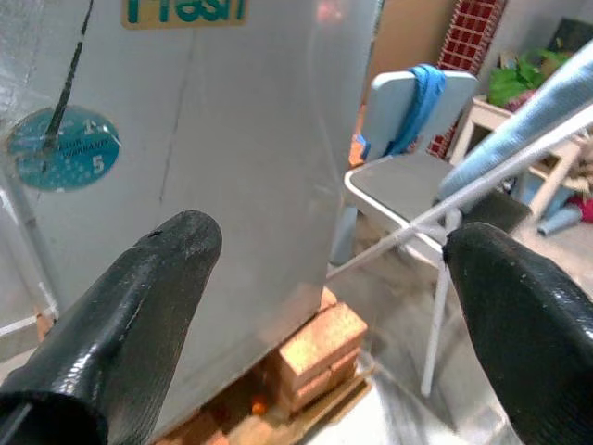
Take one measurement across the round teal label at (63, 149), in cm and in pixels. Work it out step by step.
Actual span ≈ 5.8 cm
Opposite edges: (61, 121), (68, 190)
Span in pixels = √((68 - 61)² + (190 - 121)²) = 69 px
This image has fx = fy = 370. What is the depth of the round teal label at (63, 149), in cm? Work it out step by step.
Depth = focal length · actual span / span in pixels = 370 · 5.8 / 69 = 31.1 cm
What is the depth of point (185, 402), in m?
0.610
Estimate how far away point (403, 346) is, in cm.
103.7
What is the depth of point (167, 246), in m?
0.078
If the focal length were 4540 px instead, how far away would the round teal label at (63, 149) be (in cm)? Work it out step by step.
Depth = focal length · actual span / span in pixels = 4540 · 5.8 / 69 = 381.6 cm
